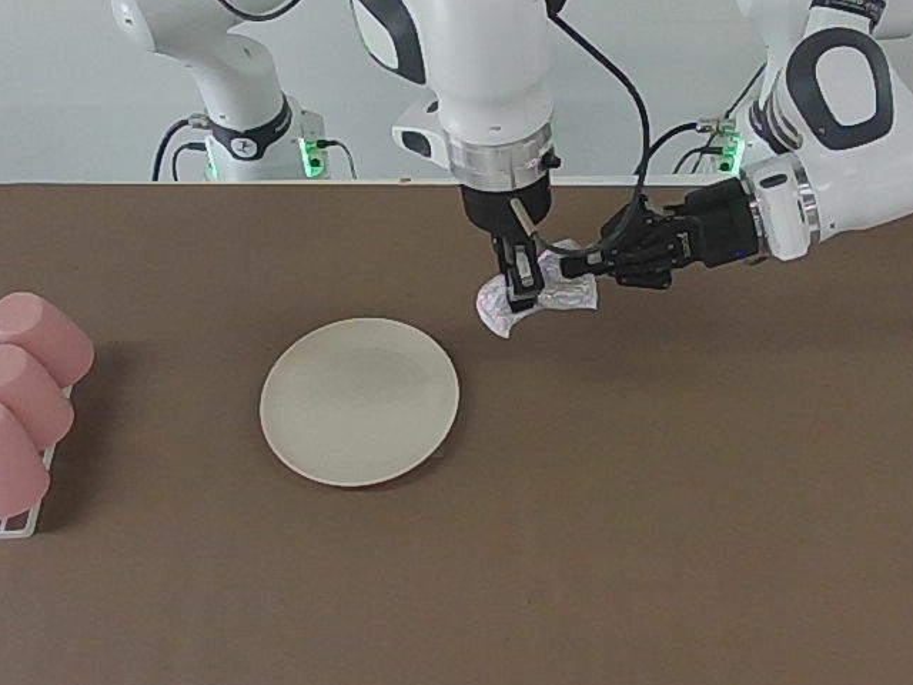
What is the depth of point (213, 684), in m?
0.843
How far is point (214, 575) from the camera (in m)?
0.906
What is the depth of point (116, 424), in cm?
100.6
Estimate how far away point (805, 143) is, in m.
0.784
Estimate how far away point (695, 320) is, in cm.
111.3
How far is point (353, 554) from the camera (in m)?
0.922
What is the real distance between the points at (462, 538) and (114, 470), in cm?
39.7
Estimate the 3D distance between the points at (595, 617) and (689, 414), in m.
0.272
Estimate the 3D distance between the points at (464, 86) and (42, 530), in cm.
68.4
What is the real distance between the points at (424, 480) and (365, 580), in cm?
12.6
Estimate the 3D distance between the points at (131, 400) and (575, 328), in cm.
53.7
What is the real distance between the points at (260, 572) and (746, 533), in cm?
51.6
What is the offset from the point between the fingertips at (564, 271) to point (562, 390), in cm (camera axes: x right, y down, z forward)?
0.8, 12.2, 21.4
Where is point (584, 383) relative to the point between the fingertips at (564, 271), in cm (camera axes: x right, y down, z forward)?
3.4, 11.4, 22.3
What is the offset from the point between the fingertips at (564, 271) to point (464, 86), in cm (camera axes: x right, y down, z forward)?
-7.9, -10.5, -23.4
